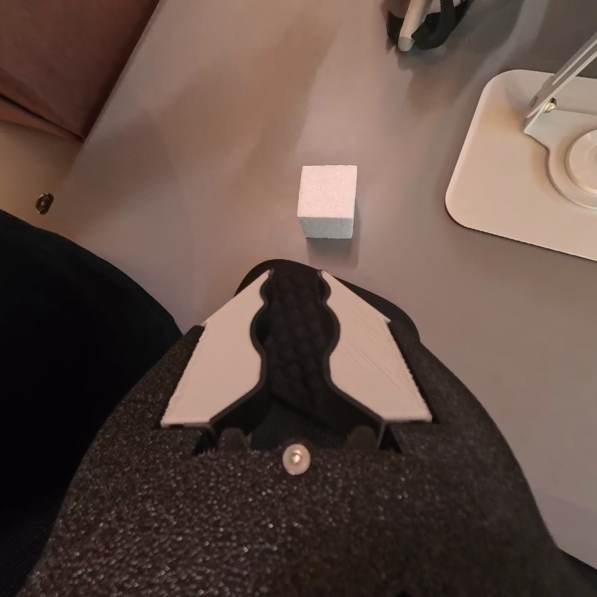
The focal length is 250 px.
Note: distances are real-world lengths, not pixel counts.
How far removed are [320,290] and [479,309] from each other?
0.599 feet

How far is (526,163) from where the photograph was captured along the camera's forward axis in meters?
0.234

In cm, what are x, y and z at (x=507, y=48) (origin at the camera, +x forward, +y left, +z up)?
(25.5, -21.3, 25.5)

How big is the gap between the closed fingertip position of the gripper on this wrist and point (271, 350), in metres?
0.109

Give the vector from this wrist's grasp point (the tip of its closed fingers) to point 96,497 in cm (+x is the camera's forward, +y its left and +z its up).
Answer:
(-10.4, 3.9, -5.3)

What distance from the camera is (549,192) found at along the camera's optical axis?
22.8 centimetres

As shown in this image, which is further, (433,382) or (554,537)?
(554,537)

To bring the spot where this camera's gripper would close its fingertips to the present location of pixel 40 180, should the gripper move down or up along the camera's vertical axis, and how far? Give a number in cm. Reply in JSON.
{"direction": "up", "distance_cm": 17.3}

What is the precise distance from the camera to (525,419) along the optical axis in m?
0.211

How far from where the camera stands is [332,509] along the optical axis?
4.5 cm

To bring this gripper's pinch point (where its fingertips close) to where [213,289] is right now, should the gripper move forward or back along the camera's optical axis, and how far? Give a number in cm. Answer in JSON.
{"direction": "forward", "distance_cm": 12.6}

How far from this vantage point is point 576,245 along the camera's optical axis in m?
0.218

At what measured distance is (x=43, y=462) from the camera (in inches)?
6.27

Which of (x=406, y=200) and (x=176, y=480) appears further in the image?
(x=406, y=200)

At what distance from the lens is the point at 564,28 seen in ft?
0.813

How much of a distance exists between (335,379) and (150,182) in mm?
353

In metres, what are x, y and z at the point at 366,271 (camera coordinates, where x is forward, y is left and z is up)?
(0.252, -0.068, 0.027)

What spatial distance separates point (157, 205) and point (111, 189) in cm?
7.6

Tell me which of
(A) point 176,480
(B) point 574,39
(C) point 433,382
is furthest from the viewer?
(B) point 574,39

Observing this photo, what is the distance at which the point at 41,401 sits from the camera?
0.548 feet

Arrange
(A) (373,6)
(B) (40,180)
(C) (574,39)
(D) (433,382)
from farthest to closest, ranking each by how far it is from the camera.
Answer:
(B) (40,180)
(A) (373,6)
(C) (574,39)
(D) (433,382)

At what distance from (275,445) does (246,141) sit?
1.079 feet

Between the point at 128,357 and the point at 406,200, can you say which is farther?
the point at 406,200

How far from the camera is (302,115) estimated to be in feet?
0.945

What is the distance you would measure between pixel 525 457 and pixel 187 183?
0.433 m

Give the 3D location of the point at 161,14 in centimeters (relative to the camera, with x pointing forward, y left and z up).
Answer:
(34.8, 19.0, 39.5)
